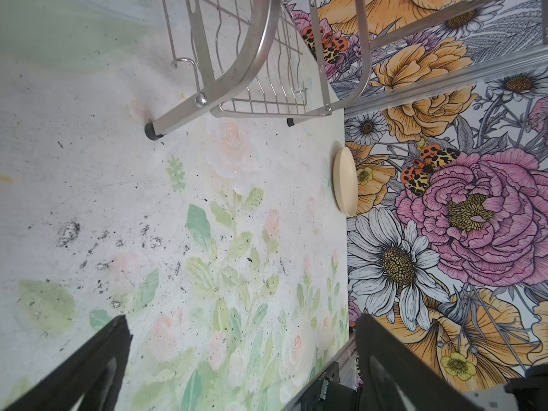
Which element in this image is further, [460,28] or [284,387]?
[460,28]

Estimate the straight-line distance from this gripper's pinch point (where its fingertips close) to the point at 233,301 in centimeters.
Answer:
21.9

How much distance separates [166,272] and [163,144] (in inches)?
4.70

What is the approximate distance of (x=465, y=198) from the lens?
28.30 inches

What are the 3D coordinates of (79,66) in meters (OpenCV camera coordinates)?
(-0.151, -0.101, 0.158)

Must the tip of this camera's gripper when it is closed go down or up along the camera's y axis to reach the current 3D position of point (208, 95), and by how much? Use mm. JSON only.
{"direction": "up", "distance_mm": 121}

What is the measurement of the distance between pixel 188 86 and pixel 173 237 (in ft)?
0.523

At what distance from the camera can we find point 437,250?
733 millimetres

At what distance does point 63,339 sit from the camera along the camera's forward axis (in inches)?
5.71

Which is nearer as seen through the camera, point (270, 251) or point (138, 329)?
point (138, 329)

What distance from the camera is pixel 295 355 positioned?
0.439 m

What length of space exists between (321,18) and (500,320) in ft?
2.672

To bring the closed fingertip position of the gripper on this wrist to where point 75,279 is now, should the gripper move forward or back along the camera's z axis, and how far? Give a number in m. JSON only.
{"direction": "forward", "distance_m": 0.057}

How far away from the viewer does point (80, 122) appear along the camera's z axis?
15.7 cm

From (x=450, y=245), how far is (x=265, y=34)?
79.3 cm

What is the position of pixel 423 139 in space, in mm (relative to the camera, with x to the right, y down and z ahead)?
(459, -195, 787)

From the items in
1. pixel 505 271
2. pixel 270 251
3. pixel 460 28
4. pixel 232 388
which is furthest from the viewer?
pixel 505 271

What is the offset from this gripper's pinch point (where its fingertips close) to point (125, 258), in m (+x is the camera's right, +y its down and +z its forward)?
(-0.113, -0.006, 0.089)

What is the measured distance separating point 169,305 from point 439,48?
0.843m

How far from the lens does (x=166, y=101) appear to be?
22.4 cm

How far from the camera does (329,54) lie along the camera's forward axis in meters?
0.662

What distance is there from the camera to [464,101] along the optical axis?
74.7 cm

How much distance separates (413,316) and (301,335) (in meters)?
0.448

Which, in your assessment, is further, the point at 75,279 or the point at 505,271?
the point at 505,271

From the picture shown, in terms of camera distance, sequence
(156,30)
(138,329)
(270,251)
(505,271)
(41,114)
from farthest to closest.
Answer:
1. (505,271)
2. (270,251)
3. (156,30)
4. (138,329)
5. (41,114)

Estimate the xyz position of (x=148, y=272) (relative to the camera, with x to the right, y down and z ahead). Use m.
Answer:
(-0.116, 0.058, 0.201)

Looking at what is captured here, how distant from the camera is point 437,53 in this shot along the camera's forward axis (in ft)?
2.222
